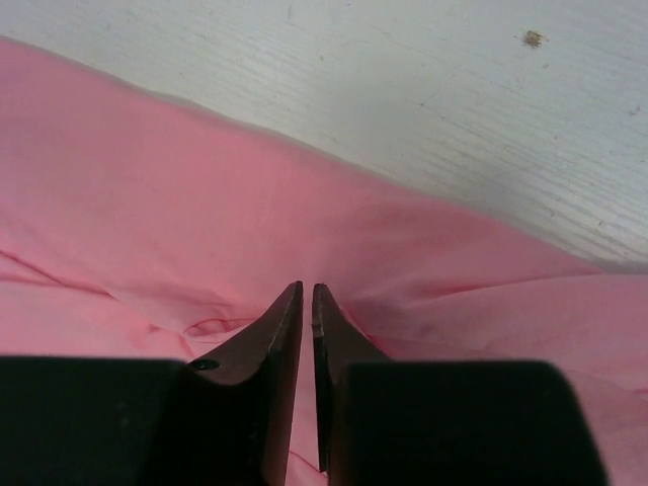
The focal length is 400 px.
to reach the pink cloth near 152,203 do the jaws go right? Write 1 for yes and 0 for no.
0
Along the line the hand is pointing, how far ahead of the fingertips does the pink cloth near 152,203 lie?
7.6 cm
